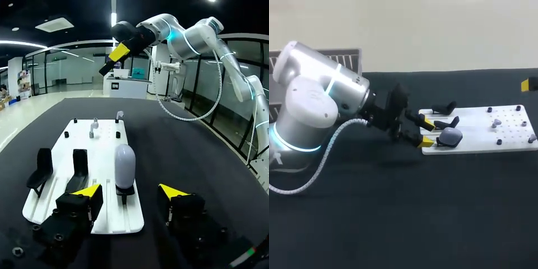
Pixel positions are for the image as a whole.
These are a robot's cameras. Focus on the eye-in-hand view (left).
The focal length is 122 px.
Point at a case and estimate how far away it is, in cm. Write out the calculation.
Pixel: (124, 164)
Edges: (114, 166), (135, 166)
Size in the image = 135 - 114 = 21 px
Real size ≈ 2.1 cm
Depth = focal length · real size / size in the image = 122 · 2.1 / 21 = 12.2 cm
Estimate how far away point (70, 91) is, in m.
4.26
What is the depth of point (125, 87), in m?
2.24
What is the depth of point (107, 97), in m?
0.65
